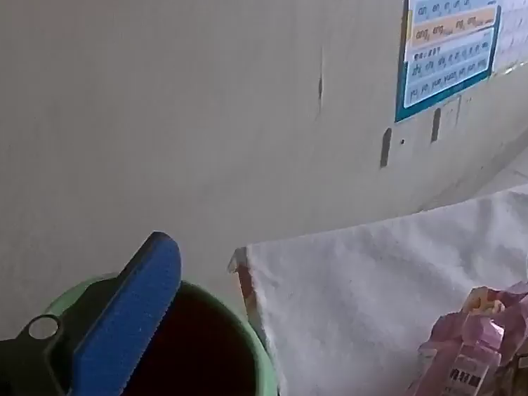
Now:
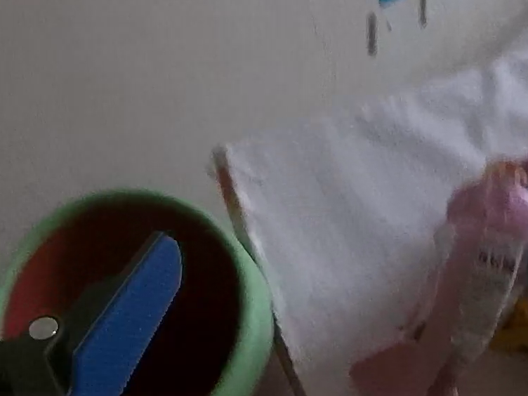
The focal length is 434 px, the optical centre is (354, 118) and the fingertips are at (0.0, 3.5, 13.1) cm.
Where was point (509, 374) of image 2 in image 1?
out of view
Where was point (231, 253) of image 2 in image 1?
[246, 339]
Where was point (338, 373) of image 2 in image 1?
out of view
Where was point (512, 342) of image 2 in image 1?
out of view
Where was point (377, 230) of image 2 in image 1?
[372, 339]
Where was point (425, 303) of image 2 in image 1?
out of view
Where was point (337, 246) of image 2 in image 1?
[336, 348]
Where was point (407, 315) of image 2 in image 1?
out of view
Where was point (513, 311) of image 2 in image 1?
out of view
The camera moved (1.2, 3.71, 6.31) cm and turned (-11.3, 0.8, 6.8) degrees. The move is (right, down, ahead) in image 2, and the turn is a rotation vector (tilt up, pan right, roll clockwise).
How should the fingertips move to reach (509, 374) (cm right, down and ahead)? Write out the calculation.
Match in image 1: out of view, so can't triangulate
Depth by eye ≈ 23.4 cm
Right of the camera ≈ 10.1 cm
Down from the camera ≈ 16.7 cm
Offset = (right, down, depth) - fingertips = (10.1, 16.7, 23.4) - (0.0, 3.5, 13.1) = (10.1, 13.2, 10.3) cm
Between the fingers? no
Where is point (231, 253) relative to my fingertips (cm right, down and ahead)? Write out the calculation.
Match in image 1: (246, 339)
Lens distortion: noticeable, but triangulation still works here
With the camera's turn undone = (246, 339) rotated by (11.3, -0.8, -6.8) degrees = (268, 251)
Shift in x = 268 - 231 = 37 px
Pixels from centre = 268 - 354 = -86 px
Depth = (focal length * move right - pixels from centre * move ahead) / shift = (434 * 1.2 - (-86) * 6.31) / 37 = (520.8 - (-542.66)) / 37 = 1063.46 / 37 = 28.7 cm
Right of the camera ≈ -8.7 cm
Down from the camera ≈ 9.4 cm
Offset = (right, down, depth) - fingertips = (-8.7, 9.4, 28.7) - (0.0, 3.5, 13.1) = (-8.7, 5.9, 15.6) cm
Between the fingers? no
